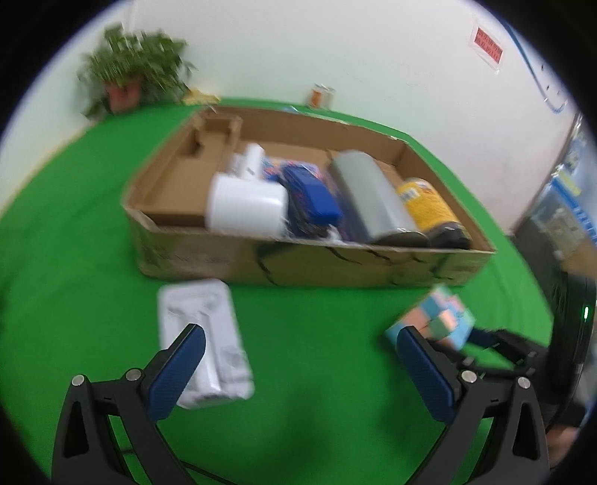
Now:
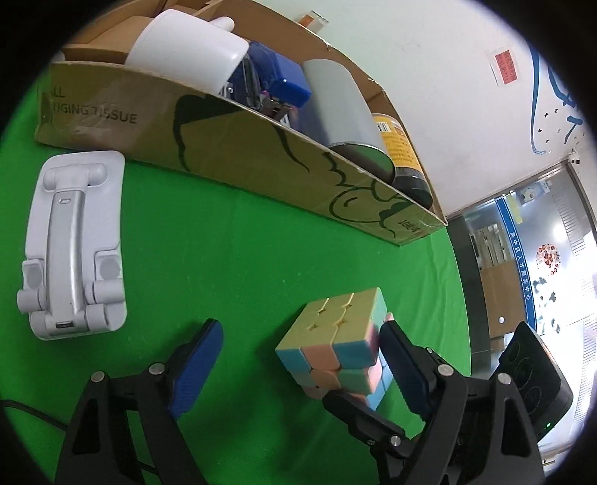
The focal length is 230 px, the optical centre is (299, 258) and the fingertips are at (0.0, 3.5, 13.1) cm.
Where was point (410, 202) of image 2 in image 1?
[451, 253]
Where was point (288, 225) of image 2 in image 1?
[361, 304]
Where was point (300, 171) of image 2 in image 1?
[355, 266]
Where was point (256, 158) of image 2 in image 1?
[321, 267]
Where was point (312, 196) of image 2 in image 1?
[372, 277]
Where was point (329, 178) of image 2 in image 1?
[378, 263]
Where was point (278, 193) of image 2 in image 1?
[346, 283]
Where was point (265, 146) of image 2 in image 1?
[325, 259]
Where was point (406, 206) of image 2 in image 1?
[449, 257]
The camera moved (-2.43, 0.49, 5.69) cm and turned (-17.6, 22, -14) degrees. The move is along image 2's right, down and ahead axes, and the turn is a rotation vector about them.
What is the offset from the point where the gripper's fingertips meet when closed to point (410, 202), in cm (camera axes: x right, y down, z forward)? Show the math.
Same point in image 1: (451, 253)
Lens distortion: too large to triangulate
Depth ≈ 19.2 cm
Right of the camera ≈ 10.3 cm
Down from the camera ≈ -5.2 cm
From the fingertips = (right, down, depth) − fingertips = (10.3, -5.2, 19.2) − (0.0, 3.5, 13.1) = (10.3, -8.7, 6.1) cm
Would closing now pinch that exact spot? no
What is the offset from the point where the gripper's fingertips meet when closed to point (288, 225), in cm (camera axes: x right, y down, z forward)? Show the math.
Same point in image 1: (361, 304)
Lens distortion: too large to triangulate
Depth ≈ 19.0 cm
Right of the camera = (x − centre x) × depth / focal length = (288 − 299) × 19.0 / 230 = -0.9 cm
Down from the camera = (y − centre y) × depth / focal length = (225 − 258) × 19.0 / 230 = -2.7 cm
From the fingertips = (right, down, depth) − fingertips = (-0.9, -2.7, 19.0) − (0.0, 3.5, 13.1) = (-0.9, -6.2, 5.9) cm
Would closing now pinch that exact spot? no
